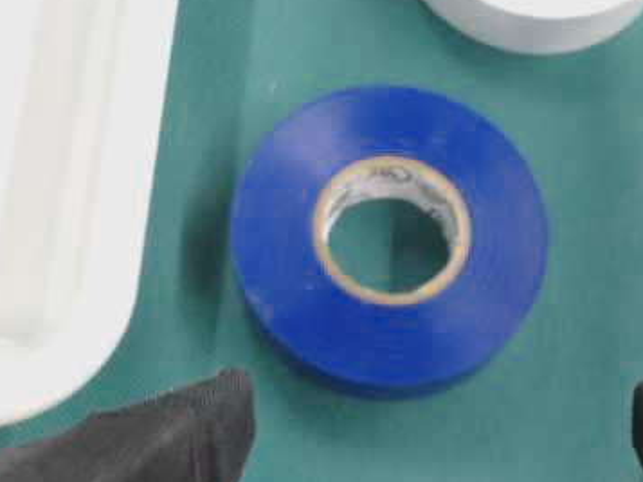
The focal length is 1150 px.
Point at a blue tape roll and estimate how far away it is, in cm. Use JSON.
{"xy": [380, 141], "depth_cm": 27.3}
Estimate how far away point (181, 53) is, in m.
0.292
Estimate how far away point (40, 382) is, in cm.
23.2
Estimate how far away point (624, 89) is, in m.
0.305
